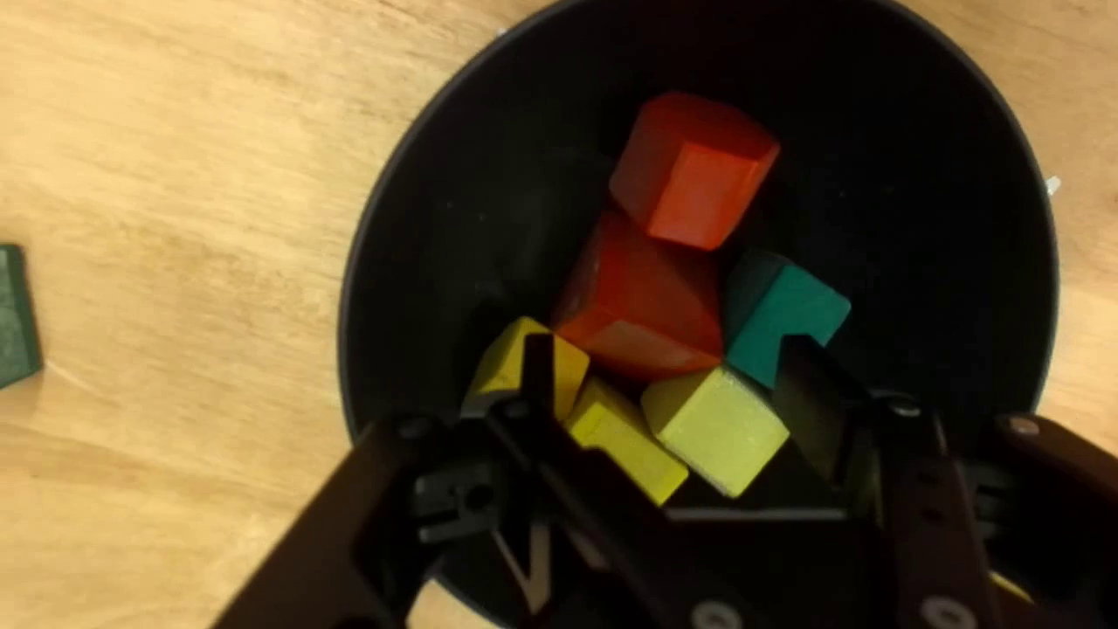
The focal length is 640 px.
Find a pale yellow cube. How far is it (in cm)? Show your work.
Position in the image: (721, 428)
Opposite edges: (678, 459), (743, 382)
Apparent size = √((743 − 678)² + (459 − 382)²) = 101 px
Actual size ≈ 2.8 cm
Distance from the camera = focal length × actual size ÷ apparent size = 640 × 2.8 ÷ 101 = 17.7 cm
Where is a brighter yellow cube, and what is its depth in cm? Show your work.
Position in the image: (625, 440)
Opposite edges: (576, 401), (682, 482)
Apparent size = √((682 − 576)² + (482 − 401)²) = 133 px
Actual size ≈ 3.8 cm
Distance from the camera = focal length × actual size ÷ apparent size = 640 × 3.8 ÷ 133 = 18.3 cm
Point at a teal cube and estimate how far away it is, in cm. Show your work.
Position in the image: (786, 314)
Opposite edges: (737, 370), (805, 270)
Apparent size = √((805 − 737)² + (370 − 270)²) = 121 px
Actual size ≈ 3.2 cm
Distance from the camera = focal length × actual size ÷ apparent size = 640 × 3.2 ÷ 121 = 16.9 cm
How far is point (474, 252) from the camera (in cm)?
18.7
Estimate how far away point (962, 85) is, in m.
0.143
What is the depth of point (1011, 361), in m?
0.159
